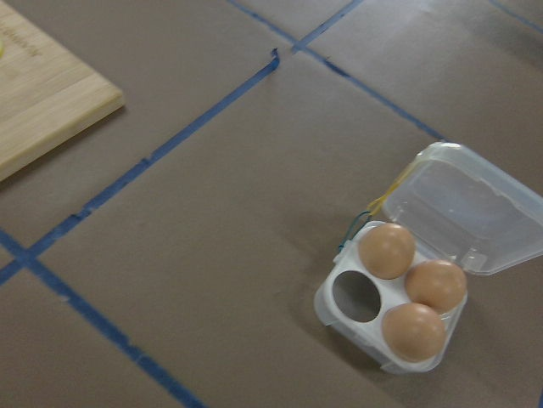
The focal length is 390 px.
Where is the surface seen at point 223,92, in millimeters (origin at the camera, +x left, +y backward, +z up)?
(55, -447, 129)

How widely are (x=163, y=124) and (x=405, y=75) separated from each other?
13.73 inches

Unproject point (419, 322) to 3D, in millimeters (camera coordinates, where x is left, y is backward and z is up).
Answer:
(-108, -288, -85)

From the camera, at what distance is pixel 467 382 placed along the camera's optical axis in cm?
33.0

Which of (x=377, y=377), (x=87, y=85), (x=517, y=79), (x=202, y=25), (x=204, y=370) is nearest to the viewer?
(x=204, y=370)

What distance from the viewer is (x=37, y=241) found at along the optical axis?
1.004ft

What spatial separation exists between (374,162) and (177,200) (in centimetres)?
22.2

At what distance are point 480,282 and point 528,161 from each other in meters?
0.23

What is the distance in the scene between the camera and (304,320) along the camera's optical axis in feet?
1.06

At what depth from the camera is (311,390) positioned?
0.969 ft

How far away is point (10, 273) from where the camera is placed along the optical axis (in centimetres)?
29.0

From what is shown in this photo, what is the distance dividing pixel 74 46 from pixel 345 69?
33.0 cm

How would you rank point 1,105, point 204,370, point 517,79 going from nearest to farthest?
point 204,370, point 1,105, point 517,79

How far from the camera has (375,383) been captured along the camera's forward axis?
309mm

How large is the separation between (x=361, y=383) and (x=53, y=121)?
344 millimetres

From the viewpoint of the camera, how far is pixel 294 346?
12.19 inches

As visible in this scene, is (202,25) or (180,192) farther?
(202,25)

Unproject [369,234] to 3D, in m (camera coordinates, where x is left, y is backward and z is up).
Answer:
(-0.080, -0.324, -0.023)

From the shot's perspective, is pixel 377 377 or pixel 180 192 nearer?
pixel 377 377

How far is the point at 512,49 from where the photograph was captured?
0.68m

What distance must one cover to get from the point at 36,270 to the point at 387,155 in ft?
1.19

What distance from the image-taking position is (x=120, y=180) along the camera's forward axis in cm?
35.3

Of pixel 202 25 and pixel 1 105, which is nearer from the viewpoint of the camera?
pixel 1 105
